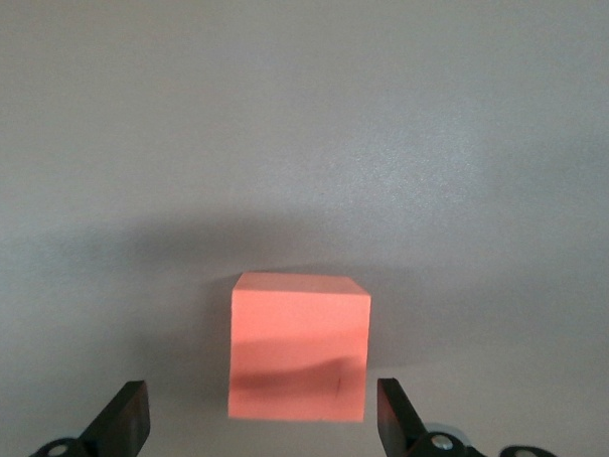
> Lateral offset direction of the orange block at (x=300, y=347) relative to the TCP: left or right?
right
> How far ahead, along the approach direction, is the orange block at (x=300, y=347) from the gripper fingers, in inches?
0.5 inches
